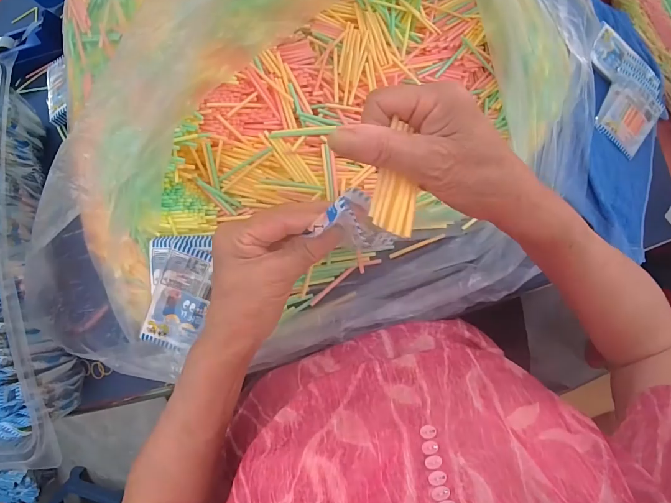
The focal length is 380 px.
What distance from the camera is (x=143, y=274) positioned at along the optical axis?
342 millimetres

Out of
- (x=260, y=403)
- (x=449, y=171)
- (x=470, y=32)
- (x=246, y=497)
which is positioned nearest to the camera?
(x=449, y=171)

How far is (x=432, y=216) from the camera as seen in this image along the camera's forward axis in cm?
37.9

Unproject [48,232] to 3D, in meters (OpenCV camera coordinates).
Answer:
(-0.214, -0.022, 0.228)

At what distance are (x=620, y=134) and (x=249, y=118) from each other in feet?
1.518

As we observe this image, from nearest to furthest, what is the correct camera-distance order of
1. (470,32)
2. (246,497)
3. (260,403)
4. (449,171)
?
(449,171), (246,497), (260,403), (470,32)

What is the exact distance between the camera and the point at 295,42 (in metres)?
0.353

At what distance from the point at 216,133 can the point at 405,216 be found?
8.73 inches

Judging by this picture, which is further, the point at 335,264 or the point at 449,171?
the point at 335,264

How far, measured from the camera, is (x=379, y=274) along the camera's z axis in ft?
1.235

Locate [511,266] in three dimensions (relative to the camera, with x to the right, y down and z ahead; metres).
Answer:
(0.174, 0.012, 0.351)

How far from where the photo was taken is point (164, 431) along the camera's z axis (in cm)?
25.4

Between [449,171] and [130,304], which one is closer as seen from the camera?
[449,171]

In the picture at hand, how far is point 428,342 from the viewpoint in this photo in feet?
1.072

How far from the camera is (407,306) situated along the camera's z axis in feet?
1.151

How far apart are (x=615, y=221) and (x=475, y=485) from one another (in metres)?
0.363

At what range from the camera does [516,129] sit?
1.135 ft

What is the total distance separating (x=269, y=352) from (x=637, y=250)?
0.462 meters

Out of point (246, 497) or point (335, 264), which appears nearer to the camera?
point (246, 497)

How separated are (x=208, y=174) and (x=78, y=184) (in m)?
0.140

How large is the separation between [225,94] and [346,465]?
1.094 ft

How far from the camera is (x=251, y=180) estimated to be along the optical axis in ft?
1.187

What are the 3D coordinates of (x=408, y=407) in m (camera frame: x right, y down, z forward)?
(0.054, 0.112, 0.258)
